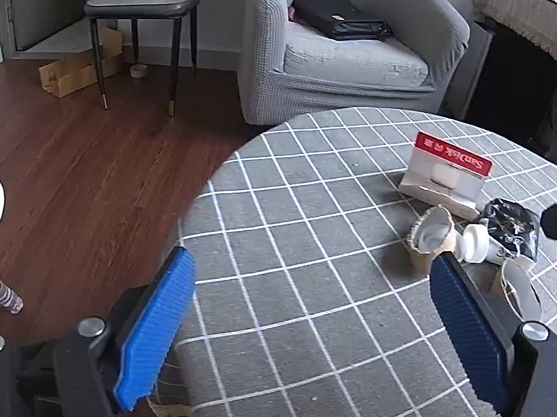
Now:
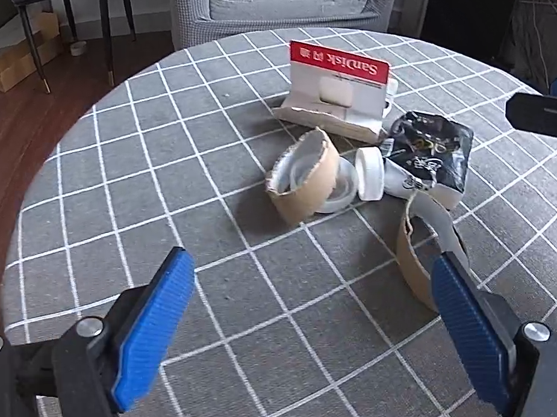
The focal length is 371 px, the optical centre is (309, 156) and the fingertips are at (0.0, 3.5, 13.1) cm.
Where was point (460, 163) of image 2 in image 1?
[534, 240]
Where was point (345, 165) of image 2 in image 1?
[457, 235]
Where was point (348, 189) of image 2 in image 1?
[458, 253]
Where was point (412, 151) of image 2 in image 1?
[502, 229]
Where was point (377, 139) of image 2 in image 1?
[476, 217]
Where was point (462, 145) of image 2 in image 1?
[535, 227]
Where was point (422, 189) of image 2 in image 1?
[510, 257]
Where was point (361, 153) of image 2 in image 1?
[472, 228]
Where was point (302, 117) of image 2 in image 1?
[424, 194]
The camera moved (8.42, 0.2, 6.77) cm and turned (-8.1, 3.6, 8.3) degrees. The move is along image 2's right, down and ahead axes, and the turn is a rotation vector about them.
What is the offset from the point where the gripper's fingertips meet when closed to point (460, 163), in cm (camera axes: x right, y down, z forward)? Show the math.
In image 1: (534, 240)
Lens distortion: too large to triangulate
Depth by eye ≈ 21.0 cm
Right of the camera ≈ 9.0 cm
Down from the camera ≈ 0.4 cm
Offset = (right, down, depth) − fingertips = (9.0, 0.4, 21.0) − (0.0, 3.5, 13.1) = (9.0, -3.1, 7.9) cm
Would closing now pinch that exact spot? no
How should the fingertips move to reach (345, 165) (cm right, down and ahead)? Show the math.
In image 1: (457, 235)
Lens distortion: too large to triangulate
Depth by eye ≈ 22.3 cm
Right of the camera = (x − centre x) × depth / focal length = (345 − 309) × 22.3 / 371 = 2.2 cm
Down from the camera = (y − centre y) × depth / focal length = (165 − 156) × 22.3 / 371 = 0.5 cm
Offset = (right, down, depth) − fingertips = (2.2, 0.5, 22.3) − (0.0, 3.5, 13.1) = (2.2, -3.0, 9.2) cm
Would closing now pinch that exact spot? no
